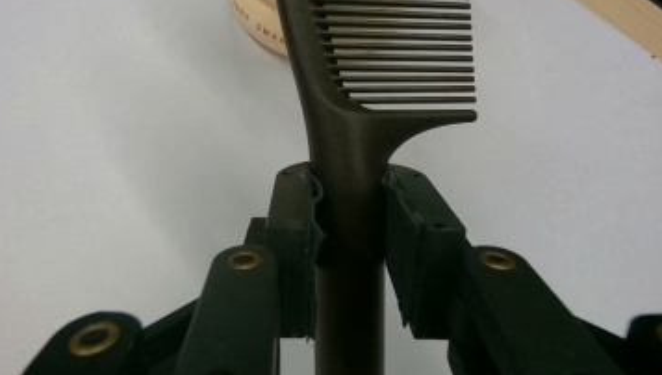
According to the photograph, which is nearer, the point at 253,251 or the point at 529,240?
the point at 253,251

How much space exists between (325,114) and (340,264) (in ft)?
0.12

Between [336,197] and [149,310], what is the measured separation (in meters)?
0.11

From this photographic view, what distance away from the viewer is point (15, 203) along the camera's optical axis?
16.9 cm

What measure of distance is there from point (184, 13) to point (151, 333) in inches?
8.18

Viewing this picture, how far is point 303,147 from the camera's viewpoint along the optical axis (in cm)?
20.3

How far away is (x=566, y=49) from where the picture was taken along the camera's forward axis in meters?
0.26

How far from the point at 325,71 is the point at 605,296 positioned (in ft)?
0.61

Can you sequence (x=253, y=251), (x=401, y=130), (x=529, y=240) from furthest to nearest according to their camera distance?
(x=529, y=240) → (x=401, y=130) → (x=253, y=251)

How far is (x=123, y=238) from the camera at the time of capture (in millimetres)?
171

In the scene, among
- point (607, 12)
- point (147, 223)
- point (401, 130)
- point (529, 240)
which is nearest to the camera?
point (401, 130)

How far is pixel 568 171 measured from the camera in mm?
223

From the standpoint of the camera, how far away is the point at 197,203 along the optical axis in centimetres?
18.3

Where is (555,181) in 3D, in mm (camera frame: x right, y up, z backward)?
(120, 4, -219)

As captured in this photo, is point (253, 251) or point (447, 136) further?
point (447, 136)

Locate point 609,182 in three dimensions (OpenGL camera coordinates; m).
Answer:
(0.152, 0.003, -0.225)

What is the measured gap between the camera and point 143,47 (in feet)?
0.69

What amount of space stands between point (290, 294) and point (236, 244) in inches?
4.25

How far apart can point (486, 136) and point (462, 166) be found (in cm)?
2.5

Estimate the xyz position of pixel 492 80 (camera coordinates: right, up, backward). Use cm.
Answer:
(9.5, 6.3, -24.0)

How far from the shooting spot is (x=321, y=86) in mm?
92

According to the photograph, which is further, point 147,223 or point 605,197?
point 605,197

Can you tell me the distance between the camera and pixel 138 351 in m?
0.06
